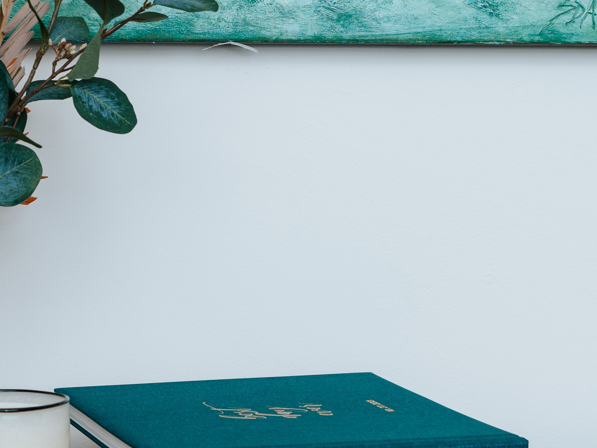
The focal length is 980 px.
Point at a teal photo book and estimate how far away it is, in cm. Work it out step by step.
Location: (282, 428)
Edges: (73, 421), (527, 441)
Size in the image = sqrt((527 - 73)**2 + (441 - 421)**2) = 454 px
Actual size ~ 32.0 cm
Depth = focal length * actual size / size in the image = 980 * 32.0 / 454 = 69.1 cm
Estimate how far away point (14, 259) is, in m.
0.917
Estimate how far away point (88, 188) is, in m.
0.917
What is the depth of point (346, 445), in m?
0.659
